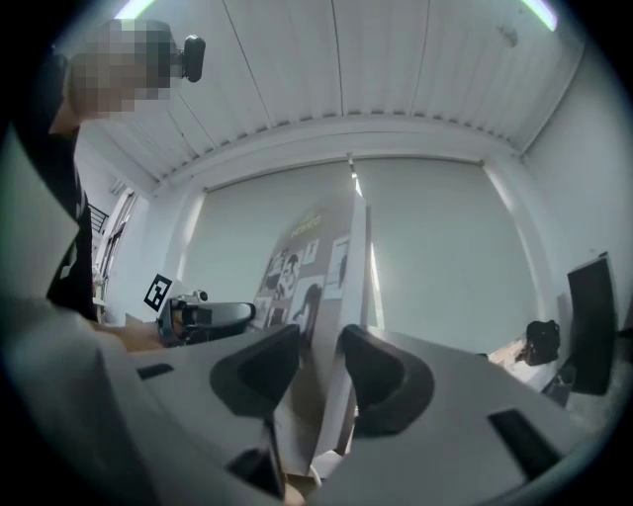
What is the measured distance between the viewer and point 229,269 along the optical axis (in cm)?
106.1

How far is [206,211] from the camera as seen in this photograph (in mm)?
1368

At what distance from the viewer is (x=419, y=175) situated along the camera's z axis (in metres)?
1.16

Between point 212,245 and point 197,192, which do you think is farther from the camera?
point 197,192

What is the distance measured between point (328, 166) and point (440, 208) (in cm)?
106.1

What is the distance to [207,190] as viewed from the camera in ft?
4.89

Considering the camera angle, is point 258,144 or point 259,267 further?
point 258,144

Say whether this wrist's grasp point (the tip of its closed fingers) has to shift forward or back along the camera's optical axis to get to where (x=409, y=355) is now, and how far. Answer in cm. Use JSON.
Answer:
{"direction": "back", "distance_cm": 5.0}

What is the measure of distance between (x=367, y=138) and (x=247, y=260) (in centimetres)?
151.0

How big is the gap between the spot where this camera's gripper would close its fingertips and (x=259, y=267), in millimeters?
1027

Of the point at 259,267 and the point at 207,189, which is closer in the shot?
the point at 259,267

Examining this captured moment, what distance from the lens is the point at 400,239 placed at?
0.96 m

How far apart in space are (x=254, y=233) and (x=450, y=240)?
1514 mm

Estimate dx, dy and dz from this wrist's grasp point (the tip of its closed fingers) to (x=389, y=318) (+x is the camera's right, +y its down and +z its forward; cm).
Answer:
(40.4, 34.8, 69.0)

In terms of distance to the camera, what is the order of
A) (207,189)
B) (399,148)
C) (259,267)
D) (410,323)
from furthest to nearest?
(207,189)
(399,148)
(259,267)
(410,323)

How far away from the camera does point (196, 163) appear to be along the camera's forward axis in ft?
4.29

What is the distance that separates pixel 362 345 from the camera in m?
0.08

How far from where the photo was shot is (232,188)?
4.684ft

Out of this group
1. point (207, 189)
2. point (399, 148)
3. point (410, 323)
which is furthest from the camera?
point (207, 189)

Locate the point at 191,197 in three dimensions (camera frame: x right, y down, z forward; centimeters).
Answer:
(-146.8, -60.7, 131.3)

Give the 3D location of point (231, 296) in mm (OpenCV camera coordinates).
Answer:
(-658, 337, 973)

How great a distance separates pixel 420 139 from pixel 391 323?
5.517 ft

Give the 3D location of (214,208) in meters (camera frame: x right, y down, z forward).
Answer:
(-1.152, -0.461, 1.365)

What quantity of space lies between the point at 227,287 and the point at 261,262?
0.33 meters

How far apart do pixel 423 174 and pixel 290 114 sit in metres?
1.39

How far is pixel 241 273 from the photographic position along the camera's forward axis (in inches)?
40.70

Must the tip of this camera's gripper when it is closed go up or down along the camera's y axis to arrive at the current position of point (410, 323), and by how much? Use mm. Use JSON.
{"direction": "down", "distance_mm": 381}
